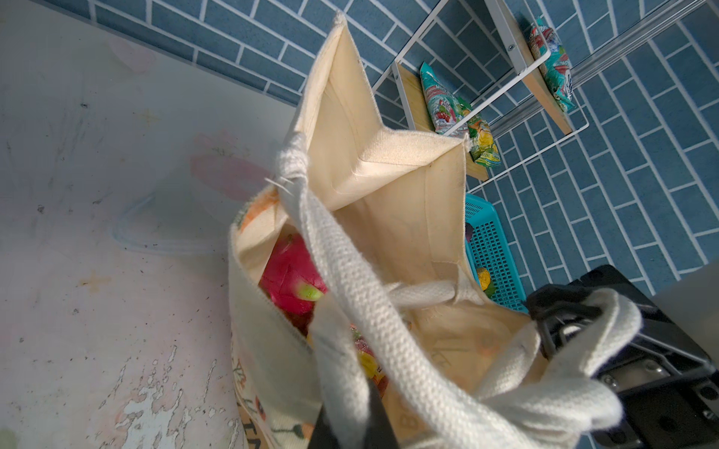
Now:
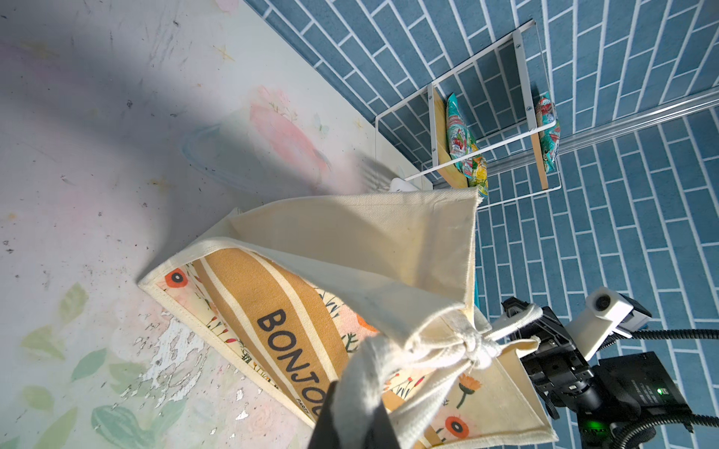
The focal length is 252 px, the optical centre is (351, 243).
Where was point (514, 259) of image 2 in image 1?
[554, 223]
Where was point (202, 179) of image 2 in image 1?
[142, 259]
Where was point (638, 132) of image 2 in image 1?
[682, 20]
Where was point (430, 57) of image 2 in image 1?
[382, 33]
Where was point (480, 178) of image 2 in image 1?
[485, 145]
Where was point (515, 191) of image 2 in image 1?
[535, 145]
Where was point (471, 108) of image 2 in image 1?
[451, 71]
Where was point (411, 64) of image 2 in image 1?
[364, 49]
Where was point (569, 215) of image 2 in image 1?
[612, 152]
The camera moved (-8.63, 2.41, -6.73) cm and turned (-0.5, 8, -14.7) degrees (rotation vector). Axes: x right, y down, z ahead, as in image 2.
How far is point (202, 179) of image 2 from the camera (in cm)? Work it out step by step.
In image 1: (142, 259)
Lens distortion: small
Without the rotation = (142, 259) rotated by (0.5, -8, 14.7) degrees = (78, 193)
Disparity in x = 78 - 202 = -124 px
Pixels from centre = 78 - 351 = -273 px
Depth = (focal length * move right - pixels from centre * move ahead) / disparity = (252 * (-8.63) - (-273) * (-6.73)) / (-124) = (-2174.76 - 1837.29) / (-124) = -4012.05 / (-124) = 32.4 cm
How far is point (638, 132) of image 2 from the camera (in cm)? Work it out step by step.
In image 1: (682, 20)
Lens distortion: small, but non-square pixels can throw off triangulation
Depth by eye ~ 68.2 cm
